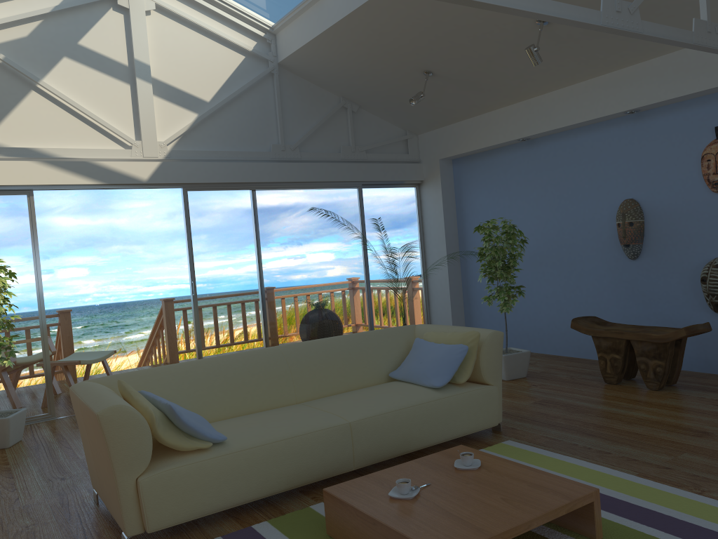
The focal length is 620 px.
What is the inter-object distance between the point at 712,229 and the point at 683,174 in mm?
500

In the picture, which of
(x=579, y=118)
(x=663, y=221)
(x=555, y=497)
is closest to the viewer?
(x=555, y=497)

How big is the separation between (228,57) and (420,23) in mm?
2117

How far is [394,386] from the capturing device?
3877mm

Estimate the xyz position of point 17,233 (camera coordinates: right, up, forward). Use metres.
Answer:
(-2.88, 0.31, 5.26)

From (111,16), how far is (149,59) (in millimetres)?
481

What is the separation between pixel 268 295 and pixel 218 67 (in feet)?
7.68

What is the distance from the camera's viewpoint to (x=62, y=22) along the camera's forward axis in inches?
215

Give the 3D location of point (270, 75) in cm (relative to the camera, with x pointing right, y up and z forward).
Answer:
(-93, 204, 653)

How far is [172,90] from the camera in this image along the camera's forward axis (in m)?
5.97

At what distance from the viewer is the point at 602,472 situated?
10.2ft

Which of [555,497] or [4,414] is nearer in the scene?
[555,497]

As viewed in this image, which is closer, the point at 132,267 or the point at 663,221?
the point at 663,221

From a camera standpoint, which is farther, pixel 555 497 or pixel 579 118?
pixel 579 118

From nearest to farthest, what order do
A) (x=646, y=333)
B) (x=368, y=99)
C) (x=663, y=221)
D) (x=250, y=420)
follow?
(x=250, y=420)
(x=646, y=333)
(x=663, y=221)
(x=368, y=99)

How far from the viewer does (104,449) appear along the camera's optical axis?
2716mm

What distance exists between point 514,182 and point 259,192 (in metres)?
2.68

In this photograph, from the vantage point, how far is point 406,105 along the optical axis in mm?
6804

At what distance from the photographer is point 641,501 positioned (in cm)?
275

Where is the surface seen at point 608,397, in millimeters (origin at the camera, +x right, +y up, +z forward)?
(1822, -935, 4544)

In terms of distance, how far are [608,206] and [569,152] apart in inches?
26.6

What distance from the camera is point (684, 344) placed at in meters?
4.62

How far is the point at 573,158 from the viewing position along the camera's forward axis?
5.92 metres
